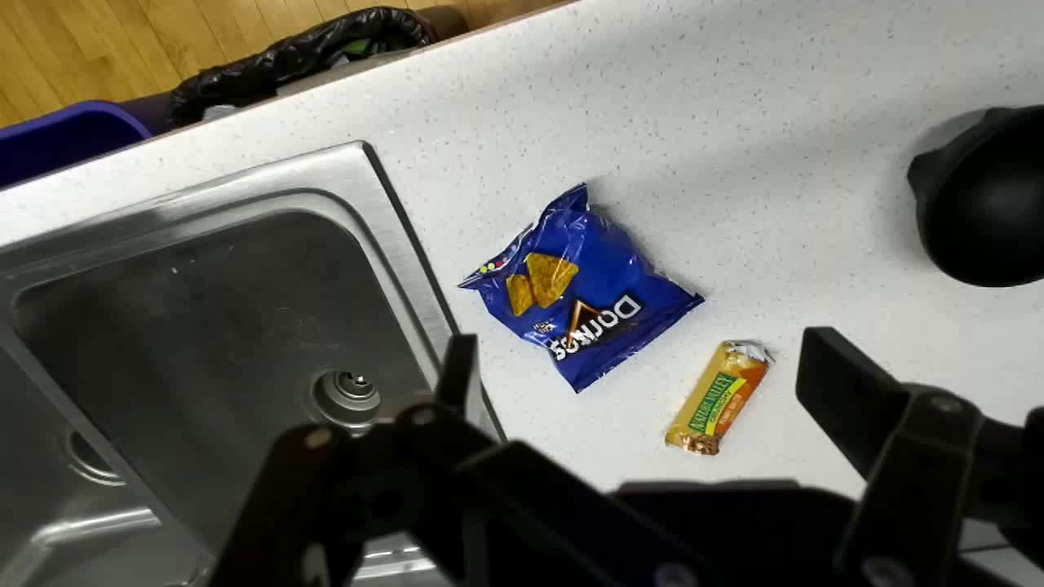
How wide do my fingers need to spread to hold the yellow packet? Reply in plain English. Answer: Close to 4.4 cm.
So how far away from us is the yellow packet in this picture? Reply in plain English. Answer: The depth is 51.3 cm.
